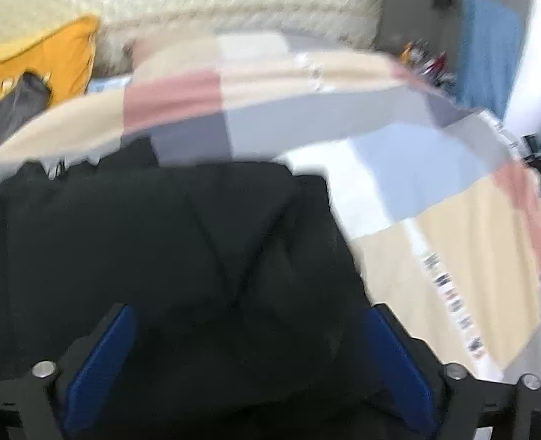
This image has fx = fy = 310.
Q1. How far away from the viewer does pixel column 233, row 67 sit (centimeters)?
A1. 59.3 cm

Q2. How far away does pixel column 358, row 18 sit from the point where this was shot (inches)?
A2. 35.6 in

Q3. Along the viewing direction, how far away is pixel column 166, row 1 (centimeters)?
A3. 69.7 cm

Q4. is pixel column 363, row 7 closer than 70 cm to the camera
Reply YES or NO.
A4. NO

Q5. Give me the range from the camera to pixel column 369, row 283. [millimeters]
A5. 312 mm

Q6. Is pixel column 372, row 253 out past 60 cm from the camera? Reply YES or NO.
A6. NO

